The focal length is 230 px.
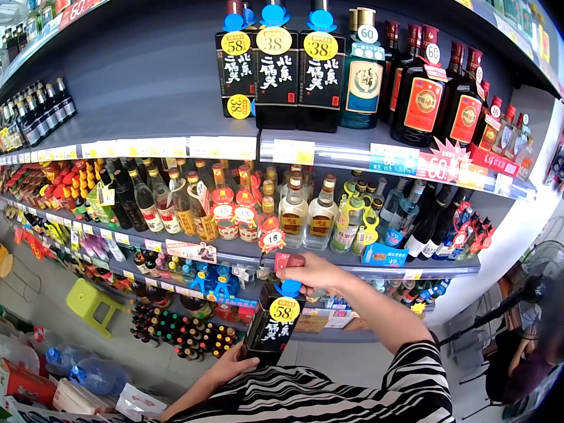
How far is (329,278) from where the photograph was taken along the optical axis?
1.223ft

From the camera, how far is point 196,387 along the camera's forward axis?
1.152ft

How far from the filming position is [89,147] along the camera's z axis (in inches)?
15.94

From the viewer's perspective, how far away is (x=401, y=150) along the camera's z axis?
0.379 meters

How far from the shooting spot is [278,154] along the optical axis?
15.56 inches

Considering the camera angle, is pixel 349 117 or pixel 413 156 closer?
pixel 413 156

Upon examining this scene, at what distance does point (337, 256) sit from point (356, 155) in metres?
0.420

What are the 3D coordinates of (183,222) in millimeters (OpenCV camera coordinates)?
(-305, 35, 663)

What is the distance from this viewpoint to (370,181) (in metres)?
0.630

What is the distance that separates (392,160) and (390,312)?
269 mm

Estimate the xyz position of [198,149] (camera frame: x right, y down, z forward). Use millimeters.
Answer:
(-160, -120, 408)

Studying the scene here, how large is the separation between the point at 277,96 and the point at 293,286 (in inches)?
13.18

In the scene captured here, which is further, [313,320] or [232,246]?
[313,320]

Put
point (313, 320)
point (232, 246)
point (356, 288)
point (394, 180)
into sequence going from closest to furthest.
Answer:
point (356, 288), point (394, 180), point (232, 246), point (313, 320)

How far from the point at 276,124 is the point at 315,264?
0.262 metres

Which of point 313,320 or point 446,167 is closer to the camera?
point 446,167

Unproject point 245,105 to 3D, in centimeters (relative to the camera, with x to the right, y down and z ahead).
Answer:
(-7.0, -21.8, 42.9)

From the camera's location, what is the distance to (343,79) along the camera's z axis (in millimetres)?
332

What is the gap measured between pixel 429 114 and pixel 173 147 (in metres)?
0.521

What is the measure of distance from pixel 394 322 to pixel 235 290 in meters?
0.729

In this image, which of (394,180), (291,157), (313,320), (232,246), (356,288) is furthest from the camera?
(313,320)

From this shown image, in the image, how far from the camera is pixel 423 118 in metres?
0.360

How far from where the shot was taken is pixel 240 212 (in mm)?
617
